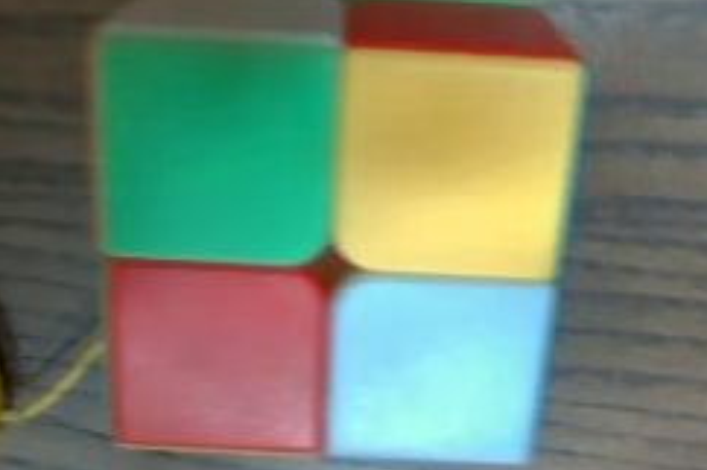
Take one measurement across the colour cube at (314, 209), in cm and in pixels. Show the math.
True span ≈ 4.8 cm
Endpoints: (96, 203), (563, 216)
Span in pixels = √((563 − 96)² + (216 − 203)²) = 467 px
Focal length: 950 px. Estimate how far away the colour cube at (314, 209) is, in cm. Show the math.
Depth = focal length × true span / span in pixels = 950 × 4.8 / 467 = 9.8 cm
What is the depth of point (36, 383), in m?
0.164
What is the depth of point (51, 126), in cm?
14.8
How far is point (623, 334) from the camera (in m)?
0.161
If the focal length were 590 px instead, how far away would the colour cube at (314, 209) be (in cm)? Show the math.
Depth = focal length × true span / span in pixels = 590 × 4.8 / 467 = 6.1 cm
